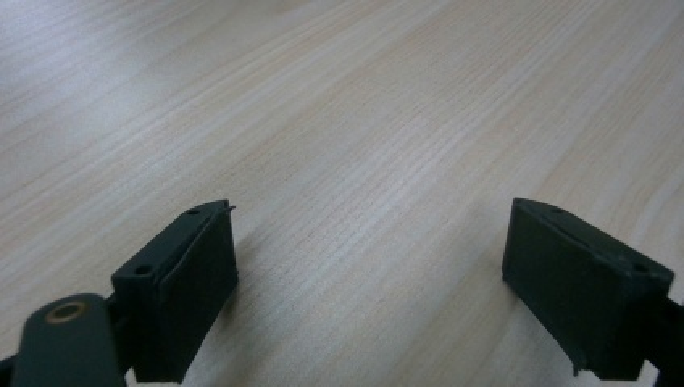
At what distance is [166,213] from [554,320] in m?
0.110

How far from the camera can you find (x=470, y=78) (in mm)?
143

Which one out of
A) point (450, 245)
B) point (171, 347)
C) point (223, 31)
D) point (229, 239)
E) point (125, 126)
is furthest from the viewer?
point (223, 31)

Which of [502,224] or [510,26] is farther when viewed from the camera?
[510,26]

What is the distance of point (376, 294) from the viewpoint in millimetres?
100

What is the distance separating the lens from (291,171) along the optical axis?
120 mm

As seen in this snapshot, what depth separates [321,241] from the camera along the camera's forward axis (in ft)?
0.353

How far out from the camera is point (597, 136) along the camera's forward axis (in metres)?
0.129

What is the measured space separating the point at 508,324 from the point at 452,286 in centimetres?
1.8

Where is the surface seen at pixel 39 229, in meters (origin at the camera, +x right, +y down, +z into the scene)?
(-0.094, 0.011, 0.108)

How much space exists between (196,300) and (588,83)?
16.4 centimetres

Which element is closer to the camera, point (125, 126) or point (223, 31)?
point (125, 126)

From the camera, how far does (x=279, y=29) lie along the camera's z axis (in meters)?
0.157

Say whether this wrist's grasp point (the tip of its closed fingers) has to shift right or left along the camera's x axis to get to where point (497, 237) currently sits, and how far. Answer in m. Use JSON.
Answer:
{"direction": "right", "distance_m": 0.039}

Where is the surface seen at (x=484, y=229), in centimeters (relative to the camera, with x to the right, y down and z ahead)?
(4.5, 1.1, 11.0)

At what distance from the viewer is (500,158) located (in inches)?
4.86

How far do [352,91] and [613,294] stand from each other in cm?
10.7

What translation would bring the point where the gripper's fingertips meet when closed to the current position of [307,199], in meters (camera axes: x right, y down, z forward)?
(-0.021, -0.006, 0.001)

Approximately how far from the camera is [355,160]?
12.3cm

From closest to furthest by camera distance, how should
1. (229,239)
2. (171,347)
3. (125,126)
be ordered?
1. (171,347)
2. (229,239)
3. (125,126)

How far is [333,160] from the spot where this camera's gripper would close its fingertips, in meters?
0.025

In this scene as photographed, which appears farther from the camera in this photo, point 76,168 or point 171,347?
point 76,168

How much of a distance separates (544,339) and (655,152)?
8.6cm

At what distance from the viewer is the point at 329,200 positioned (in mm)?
115

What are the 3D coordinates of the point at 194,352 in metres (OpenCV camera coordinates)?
(-0.028, 0.030, 0.066)

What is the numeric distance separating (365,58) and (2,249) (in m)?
0.141

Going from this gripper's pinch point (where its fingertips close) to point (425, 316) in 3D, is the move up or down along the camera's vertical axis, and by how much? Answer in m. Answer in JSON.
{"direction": "down", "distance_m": 0.027}
